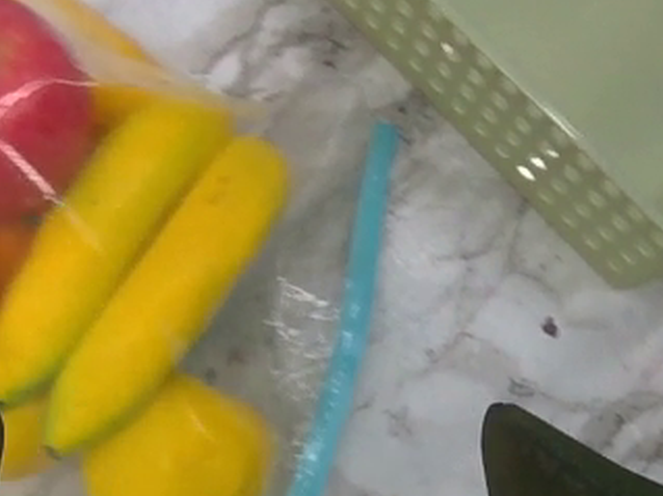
Determine whether the spot at pixel (102, 167) is positioned farther from the camera than the spot at pixel (337, 351). -> no
Of the two, the spot at pixel (100, 299) and the spot at pixel (462, 272), which one is farther back? -> the spot at pixel (462, 272)
How far from the camera would you say the zip-top bag seen at (302, 310) is? -> 38.7 cm
